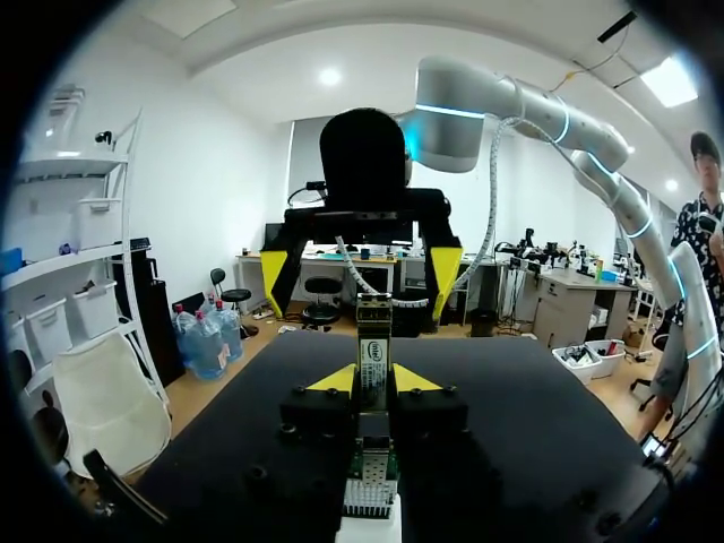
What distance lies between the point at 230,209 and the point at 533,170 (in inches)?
147.78

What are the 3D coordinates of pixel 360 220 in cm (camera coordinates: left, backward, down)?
(1.0, -19.1, -4.6)

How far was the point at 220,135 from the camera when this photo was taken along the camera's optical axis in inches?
70.37

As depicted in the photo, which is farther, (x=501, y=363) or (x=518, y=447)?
(x=501, y=363)

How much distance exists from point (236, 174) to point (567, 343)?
3.674 metres

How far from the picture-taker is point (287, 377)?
392mm

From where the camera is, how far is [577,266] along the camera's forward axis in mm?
2087

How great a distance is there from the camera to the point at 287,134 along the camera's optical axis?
9.080ft

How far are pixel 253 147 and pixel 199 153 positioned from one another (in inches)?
36.97

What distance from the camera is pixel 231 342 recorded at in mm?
1565

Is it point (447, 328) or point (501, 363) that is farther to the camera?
point (447, 328)

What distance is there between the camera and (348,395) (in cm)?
9.4

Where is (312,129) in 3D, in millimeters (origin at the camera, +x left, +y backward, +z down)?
(816, -2712, -1996)

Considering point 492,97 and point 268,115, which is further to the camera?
point 268,115

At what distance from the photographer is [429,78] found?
0.218 m

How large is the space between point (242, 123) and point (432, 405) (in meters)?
3.145

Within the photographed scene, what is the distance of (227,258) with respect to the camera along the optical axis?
2.286 m
